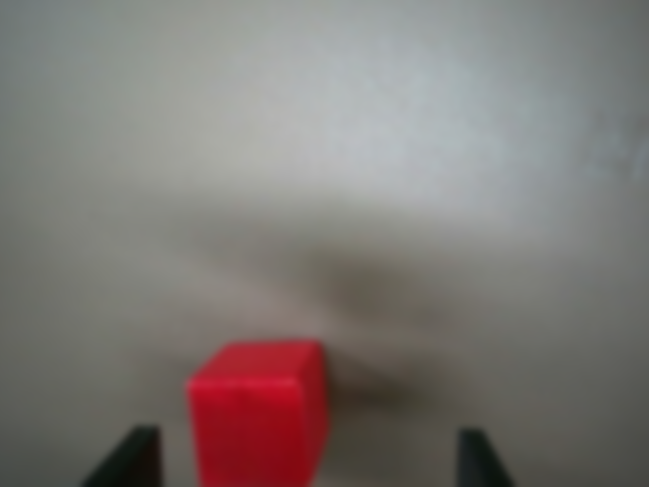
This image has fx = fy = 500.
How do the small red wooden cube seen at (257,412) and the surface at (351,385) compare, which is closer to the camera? small red wooden cube seen at (257,412)
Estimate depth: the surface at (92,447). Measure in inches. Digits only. 10.7
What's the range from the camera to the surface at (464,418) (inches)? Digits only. 9.5
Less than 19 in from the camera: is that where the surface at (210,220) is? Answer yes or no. yes
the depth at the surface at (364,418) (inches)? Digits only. 9.8
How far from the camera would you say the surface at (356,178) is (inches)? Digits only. 9.1
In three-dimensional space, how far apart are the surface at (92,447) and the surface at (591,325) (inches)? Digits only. 10.3
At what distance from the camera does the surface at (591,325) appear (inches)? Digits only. 8.9
